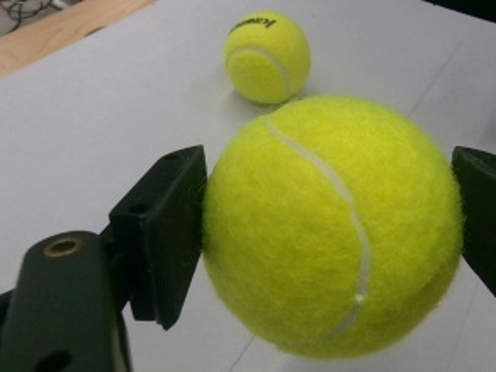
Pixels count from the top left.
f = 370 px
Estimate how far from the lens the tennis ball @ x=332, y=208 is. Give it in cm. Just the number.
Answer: 8.1
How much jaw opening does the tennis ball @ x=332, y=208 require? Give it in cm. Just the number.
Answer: 6.6
